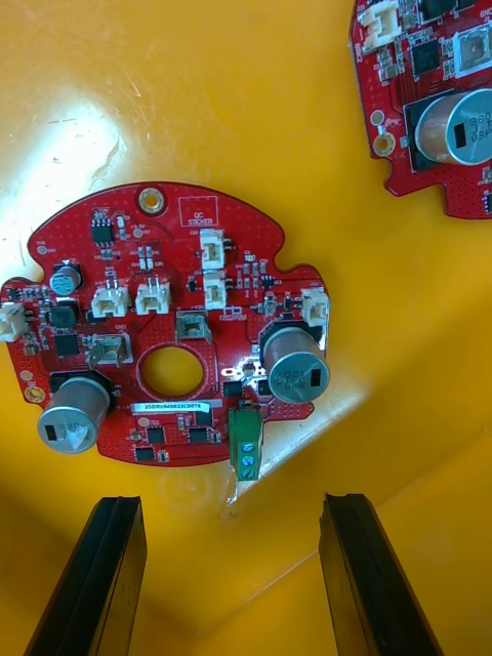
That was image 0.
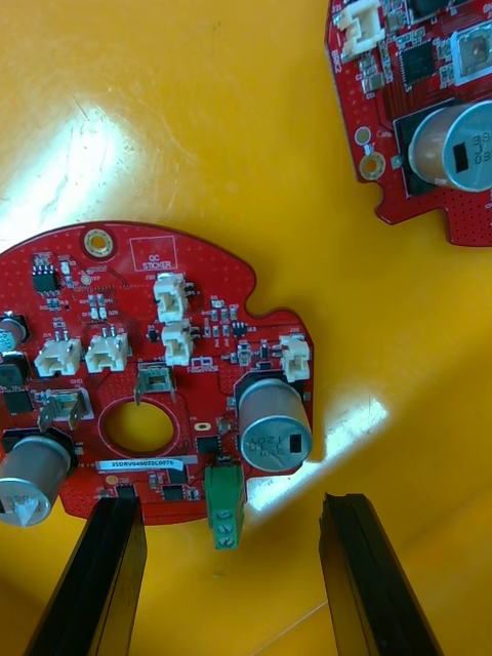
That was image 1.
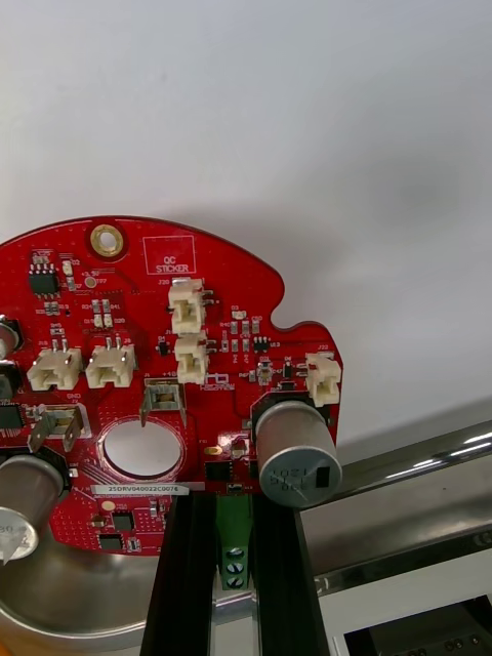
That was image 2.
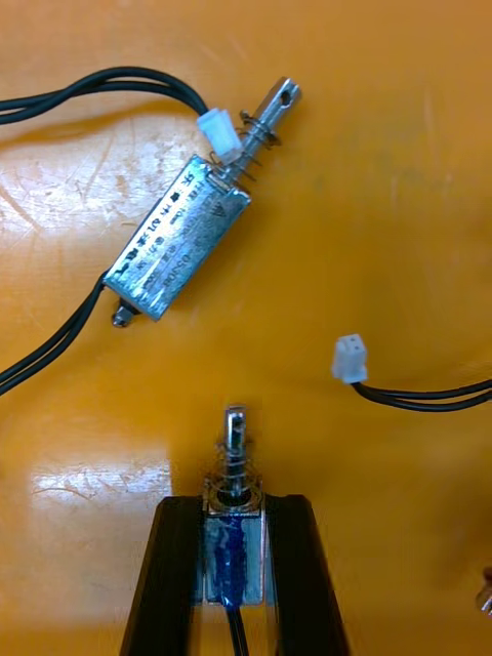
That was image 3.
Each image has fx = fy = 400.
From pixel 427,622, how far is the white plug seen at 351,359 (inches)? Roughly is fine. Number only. 4
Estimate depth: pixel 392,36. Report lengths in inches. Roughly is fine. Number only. 3
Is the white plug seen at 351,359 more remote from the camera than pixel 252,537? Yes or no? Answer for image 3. no
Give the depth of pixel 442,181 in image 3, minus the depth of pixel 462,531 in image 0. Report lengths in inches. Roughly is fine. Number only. -2
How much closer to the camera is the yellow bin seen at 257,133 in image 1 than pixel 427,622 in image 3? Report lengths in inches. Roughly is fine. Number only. 1
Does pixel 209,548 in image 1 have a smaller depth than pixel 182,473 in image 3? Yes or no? no
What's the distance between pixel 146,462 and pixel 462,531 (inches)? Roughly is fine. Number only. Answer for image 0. 4
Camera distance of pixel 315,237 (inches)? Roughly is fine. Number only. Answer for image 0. 5
